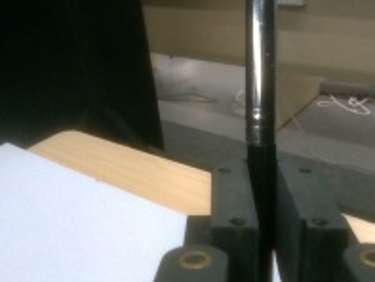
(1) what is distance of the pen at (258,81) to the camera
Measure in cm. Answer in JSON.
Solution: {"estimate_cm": 9}
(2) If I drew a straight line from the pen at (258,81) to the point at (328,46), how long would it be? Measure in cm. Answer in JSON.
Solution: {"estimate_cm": 154}
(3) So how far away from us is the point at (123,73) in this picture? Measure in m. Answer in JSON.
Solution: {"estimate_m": 1.39}
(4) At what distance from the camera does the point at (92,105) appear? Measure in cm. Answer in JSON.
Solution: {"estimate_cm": 131}
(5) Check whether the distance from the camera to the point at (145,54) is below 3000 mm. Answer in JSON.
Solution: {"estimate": true}
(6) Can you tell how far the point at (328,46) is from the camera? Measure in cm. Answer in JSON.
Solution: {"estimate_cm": 150}
